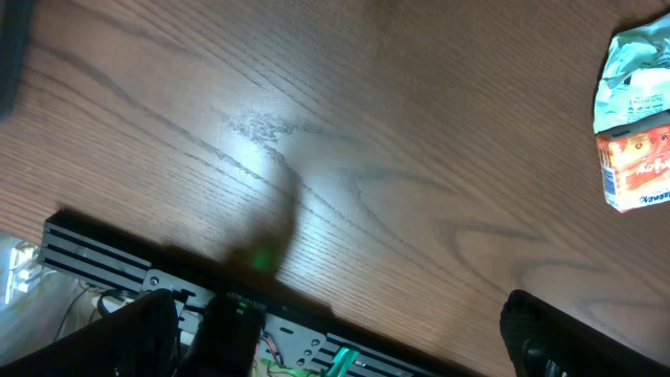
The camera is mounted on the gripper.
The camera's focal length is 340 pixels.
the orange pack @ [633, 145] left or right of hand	Right.
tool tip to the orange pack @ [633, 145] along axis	7.5 inches.
